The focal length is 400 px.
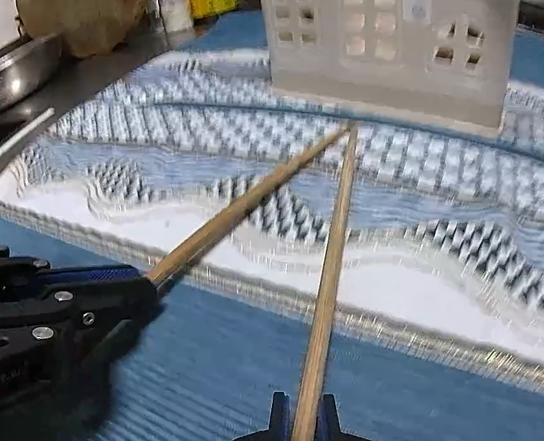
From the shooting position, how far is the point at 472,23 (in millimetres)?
213

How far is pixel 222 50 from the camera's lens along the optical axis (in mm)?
496

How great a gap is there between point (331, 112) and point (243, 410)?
0.771 ft

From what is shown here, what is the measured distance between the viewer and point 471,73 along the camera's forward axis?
0.771ft

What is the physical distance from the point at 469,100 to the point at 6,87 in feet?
2.533

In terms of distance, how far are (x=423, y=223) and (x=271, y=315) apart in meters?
0.095

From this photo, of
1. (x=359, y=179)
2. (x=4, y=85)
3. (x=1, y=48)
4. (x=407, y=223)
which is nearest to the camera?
(x=407, y=223)

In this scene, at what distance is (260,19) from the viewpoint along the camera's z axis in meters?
0.578

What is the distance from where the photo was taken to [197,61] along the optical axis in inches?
18.54

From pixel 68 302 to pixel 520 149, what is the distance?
0.929 ft

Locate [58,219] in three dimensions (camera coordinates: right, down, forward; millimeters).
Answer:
(-155, -8, 263)

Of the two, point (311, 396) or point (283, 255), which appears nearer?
point (311, 396)

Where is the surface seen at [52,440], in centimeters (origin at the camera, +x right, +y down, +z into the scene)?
(-10.0, 9.1, 13.7)

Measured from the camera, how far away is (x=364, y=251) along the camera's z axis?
19.2 cm

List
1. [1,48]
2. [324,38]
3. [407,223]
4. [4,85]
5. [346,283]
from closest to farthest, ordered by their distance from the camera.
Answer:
[346,283]
[407,223]
[324,38]
[4,85]
[1,48]

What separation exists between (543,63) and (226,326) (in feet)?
1.544

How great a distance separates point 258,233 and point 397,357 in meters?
0.099

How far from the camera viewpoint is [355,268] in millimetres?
184

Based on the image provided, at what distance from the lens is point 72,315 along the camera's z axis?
12.5cm

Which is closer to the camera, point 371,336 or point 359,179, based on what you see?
point 371,336

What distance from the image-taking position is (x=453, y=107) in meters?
0.257

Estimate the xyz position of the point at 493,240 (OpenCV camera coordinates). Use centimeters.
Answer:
(11.4, 0.6, 18.3)

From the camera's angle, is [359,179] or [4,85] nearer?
[359,179]
